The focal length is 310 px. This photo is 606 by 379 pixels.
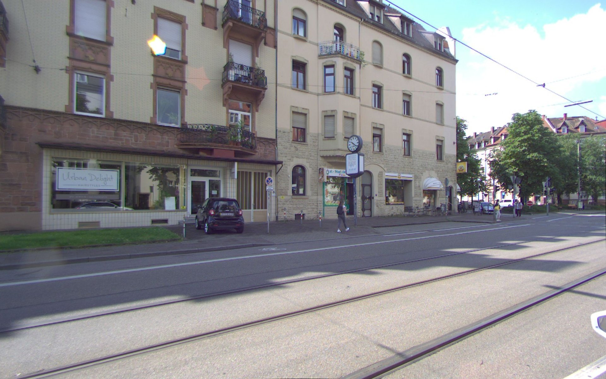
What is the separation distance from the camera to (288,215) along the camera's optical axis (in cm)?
2049

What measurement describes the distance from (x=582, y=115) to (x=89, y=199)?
9756cm

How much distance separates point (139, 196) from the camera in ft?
66.2

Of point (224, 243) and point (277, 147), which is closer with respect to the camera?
point (224, 243)

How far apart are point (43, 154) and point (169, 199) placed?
549 cm

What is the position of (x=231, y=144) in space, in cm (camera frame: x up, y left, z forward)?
(252, 414, 1738)

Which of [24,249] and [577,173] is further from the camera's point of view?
[577,173]

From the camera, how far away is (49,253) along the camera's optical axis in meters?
8.43

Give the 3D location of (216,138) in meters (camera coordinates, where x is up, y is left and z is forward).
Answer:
(2.92, 5.10, 17.87)

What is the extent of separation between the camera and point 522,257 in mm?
7870

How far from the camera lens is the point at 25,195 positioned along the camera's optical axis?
13152 mm

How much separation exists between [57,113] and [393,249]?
15158mm

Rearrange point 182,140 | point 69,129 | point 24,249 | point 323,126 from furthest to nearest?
point 323,126 → point 182,140 → point 69,129 → point 24,249

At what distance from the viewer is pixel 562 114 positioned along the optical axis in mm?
74663

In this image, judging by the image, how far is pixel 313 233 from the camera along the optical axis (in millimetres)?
14366

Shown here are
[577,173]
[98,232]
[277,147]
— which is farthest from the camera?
[577,173]

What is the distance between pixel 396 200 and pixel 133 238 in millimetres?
21552

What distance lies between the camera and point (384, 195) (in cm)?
2733

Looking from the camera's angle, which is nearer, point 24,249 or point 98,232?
point 24,249

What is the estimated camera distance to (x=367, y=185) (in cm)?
2540

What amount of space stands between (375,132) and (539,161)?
27982 millimetres

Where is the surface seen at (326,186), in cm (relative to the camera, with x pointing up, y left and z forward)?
(42, -185, 2691)

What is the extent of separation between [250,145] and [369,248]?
38.5ft
